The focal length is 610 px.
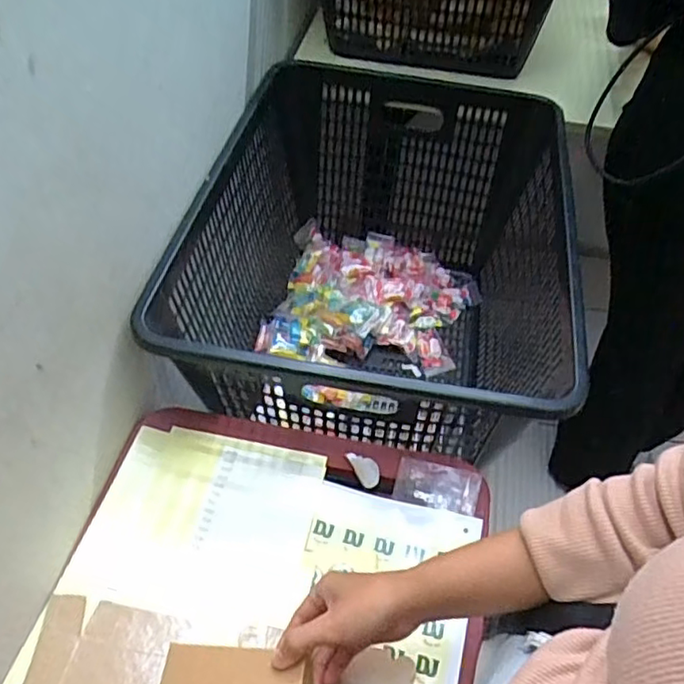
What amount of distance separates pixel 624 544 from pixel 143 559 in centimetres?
41.0

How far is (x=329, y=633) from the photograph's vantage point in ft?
1.413

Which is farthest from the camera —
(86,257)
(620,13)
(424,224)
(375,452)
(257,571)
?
(424,224)

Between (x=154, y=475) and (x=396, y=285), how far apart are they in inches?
20.99

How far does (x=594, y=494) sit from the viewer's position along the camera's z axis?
0.387m

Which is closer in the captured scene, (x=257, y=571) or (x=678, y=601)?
(x=678, y=601)

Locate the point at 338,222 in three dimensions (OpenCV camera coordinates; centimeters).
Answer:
(-0.4, -21.7, 110.6)

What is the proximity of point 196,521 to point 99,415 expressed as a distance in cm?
13.4

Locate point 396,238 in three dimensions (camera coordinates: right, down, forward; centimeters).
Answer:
(10.2, -19.1, 111.5)

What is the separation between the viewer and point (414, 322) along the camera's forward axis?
99.0cm

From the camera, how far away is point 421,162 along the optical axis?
3.299 feet

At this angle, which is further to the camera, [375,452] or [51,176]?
[375,452]

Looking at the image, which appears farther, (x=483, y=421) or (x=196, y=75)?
(x=196, y=75)

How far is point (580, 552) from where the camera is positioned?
1.218 feet

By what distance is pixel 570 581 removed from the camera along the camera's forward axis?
372 mm

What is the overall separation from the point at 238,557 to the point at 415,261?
628mm

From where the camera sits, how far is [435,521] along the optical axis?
23.26 inches

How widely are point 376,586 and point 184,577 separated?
0.209m

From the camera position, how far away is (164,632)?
529 millimetres

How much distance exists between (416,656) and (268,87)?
79.7 cm

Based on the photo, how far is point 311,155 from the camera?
1033mm

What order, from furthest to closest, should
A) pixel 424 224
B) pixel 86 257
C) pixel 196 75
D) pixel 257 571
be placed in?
pixel 424 224
pixel 196 75
pixel 257 571
pixel 86 257

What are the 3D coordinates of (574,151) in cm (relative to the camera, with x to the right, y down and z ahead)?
(37.2, -30.4, 95.5)
